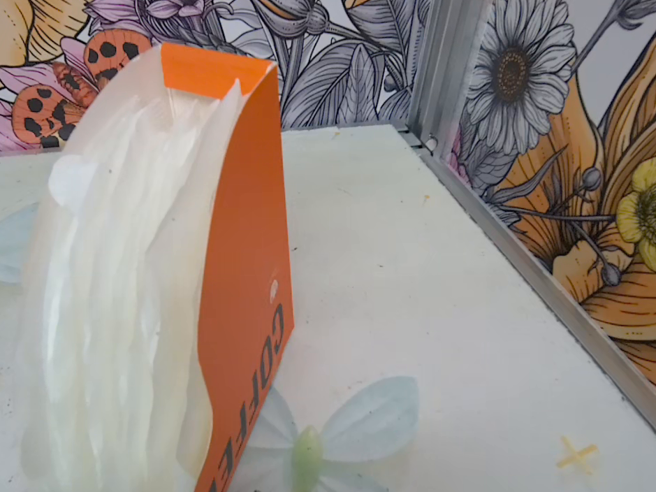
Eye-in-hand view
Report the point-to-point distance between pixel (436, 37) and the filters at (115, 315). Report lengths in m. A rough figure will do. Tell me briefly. That's roughly 0.41 meters.
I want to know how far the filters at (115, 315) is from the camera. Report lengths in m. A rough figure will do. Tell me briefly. 0.14 meters from the camera.
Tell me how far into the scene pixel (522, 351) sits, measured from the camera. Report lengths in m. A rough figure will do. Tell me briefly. Pixel (522, 351) sits about 0.26 meters away.
